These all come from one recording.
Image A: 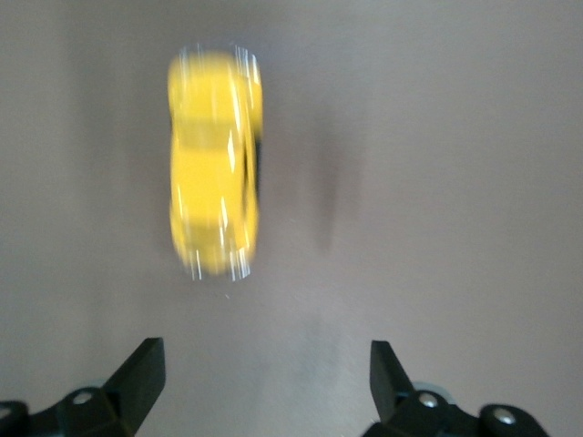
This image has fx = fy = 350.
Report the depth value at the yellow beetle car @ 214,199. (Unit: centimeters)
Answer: It's 14.5 centimeters away.
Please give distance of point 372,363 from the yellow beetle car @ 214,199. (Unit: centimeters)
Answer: It's about 9.2 centimeters.
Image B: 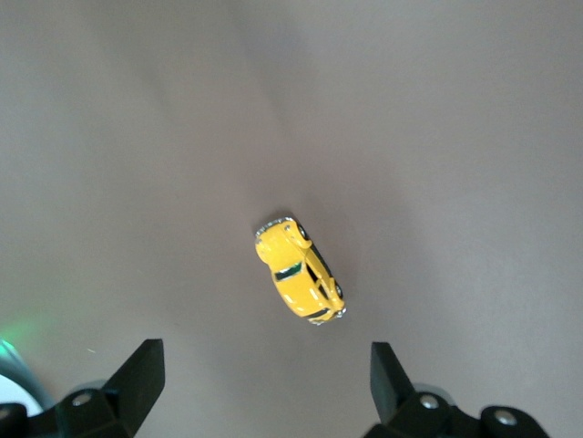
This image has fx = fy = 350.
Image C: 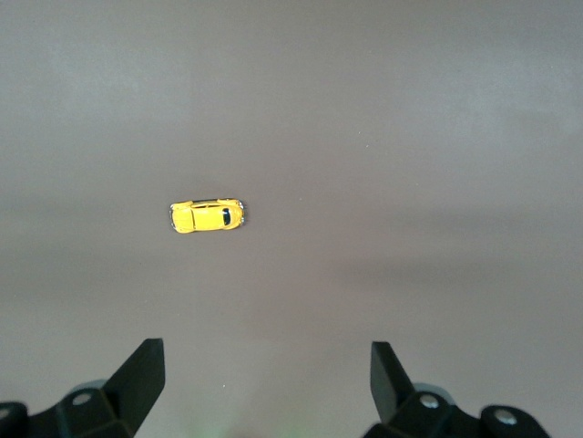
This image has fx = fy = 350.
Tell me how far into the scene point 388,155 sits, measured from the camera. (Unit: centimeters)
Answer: 52.4 centimeters from the camera.
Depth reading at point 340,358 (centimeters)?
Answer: Around 60.2 centimeters.
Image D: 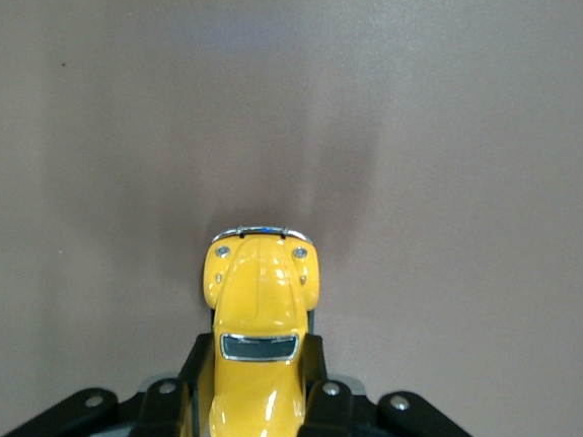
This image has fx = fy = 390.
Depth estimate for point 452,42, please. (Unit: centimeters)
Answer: The depth is 15.6 centimeters.
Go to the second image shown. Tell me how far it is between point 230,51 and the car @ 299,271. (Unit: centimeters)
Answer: Somewhere around 18.8 centimeters.
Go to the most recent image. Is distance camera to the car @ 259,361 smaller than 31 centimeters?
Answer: Yep.
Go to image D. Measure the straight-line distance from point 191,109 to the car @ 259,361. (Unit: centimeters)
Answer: It's about 10.0 centimeters.
